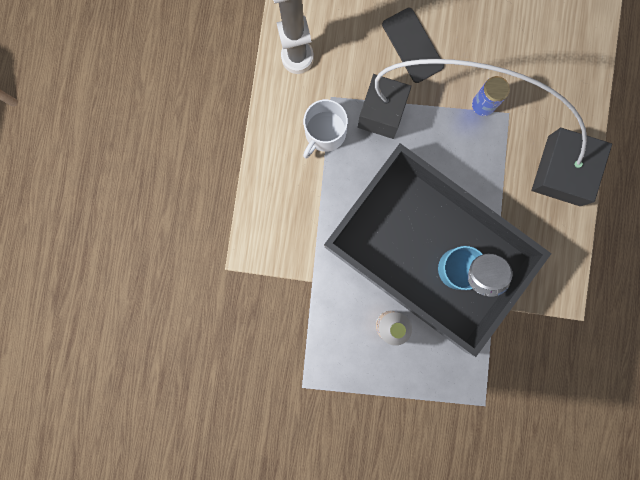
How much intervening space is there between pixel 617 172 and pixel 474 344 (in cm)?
118.1

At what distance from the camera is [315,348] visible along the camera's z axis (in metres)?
1.582

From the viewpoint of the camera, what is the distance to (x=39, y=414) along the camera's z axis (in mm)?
2345

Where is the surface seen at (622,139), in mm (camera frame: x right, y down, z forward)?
(988, -328, 2373)

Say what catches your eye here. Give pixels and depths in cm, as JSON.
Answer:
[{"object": "can", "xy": [490, 96], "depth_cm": 147.6}]

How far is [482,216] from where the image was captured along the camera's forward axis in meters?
1.523

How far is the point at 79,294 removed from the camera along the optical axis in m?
2.368

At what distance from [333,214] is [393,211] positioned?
0.433ft

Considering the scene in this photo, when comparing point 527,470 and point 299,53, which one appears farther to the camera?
point 527,470

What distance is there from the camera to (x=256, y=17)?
2418 mm

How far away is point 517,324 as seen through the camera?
234.0cm

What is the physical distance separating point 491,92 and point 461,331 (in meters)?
0.510

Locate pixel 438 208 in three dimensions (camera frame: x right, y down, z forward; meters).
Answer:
(0.260, -0.069, 1.594)

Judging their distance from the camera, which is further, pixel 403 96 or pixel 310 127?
pixel 310 127

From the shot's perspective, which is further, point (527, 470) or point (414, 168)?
point (527, 470)

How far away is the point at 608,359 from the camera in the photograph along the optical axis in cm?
232.8

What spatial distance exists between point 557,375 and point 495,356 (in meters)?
0.206

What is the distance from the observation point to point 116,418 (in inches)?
92.14
